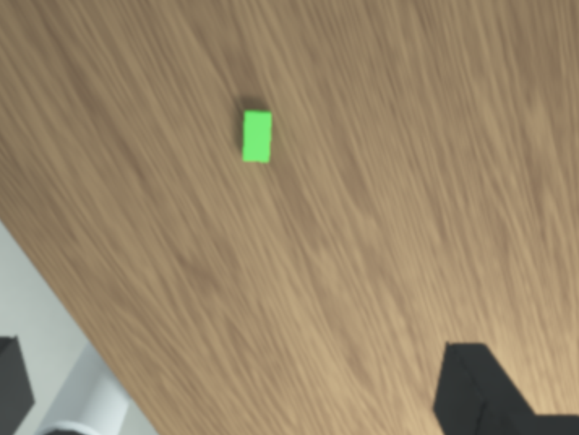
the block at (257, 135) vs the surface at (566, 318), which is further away the surface at (566, 318)
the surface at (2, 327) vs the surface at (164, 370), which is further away the surface at (2, 327)
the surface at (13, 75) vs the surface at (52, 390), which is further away the surface at (52, 390)
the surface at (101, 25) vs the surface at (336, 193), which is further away the surface at (336, 193)
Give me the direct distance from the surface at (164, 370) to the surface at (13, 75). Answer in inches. 12.6 inches
